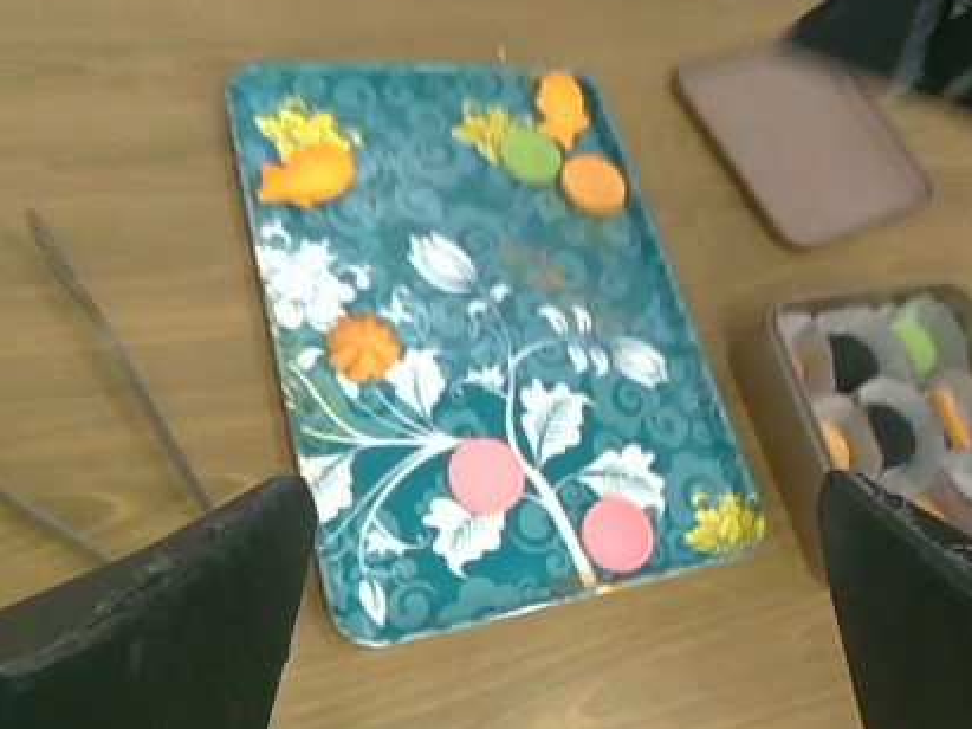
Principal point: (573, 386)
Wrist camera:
What would the coordinates of the pink cookie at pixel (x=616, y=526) be in the camera's reference frame (x right, y down, z forward), in mm?
Answer:
[25, 81, 535]
